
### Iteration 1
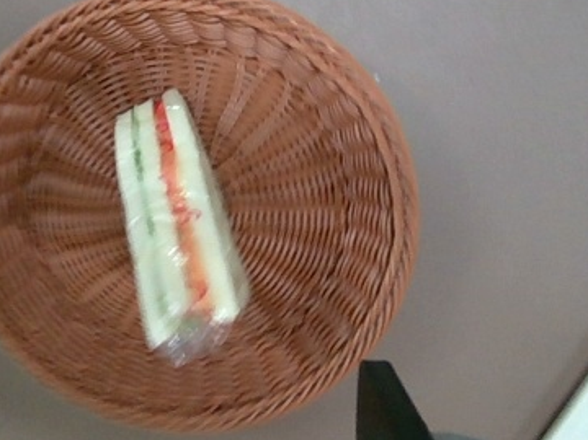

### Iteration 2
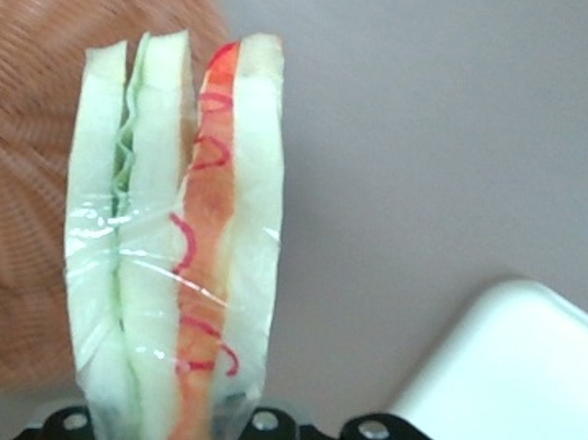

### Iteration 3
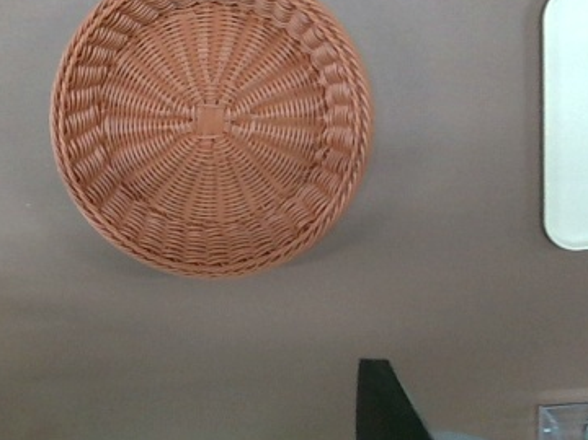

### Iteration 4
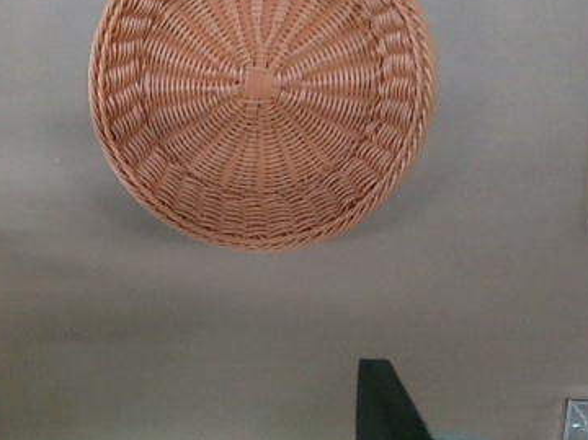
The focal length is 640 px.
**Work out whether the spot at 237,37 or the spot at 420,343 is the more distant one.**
spot at 420,343

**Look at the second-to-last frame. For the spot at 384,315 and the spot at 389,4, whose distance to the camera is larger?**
spot at 384,315

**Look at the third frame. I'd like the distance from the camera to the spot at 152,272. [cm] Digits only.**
66.3

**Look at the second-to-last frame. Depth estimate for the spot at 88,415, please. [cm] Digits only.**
70.8

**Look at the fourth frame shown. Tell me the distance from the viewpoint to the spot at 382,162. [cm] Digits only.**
57.3

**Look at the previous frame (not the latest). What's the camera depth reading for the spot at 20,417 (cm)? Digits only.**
70.3

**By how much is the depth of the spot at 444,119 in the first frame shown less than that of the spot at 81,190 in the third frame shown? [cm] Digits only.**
14.8

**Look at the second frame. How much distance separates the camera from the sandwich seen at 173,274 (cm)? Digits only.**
11.5

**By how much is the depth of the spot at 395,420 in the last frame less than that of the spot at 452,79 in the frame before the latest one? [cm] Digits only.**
50.1

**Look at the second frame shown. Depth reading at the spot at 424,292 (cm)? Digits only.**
41.7

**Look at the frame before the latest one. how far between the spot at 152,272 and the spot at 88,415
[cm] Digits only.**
18.9

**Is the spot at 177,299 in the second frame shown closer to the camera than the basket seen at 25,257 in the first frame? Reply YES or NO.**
YES

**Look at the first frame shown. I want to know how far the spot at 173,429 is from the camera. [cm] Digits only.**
43.5

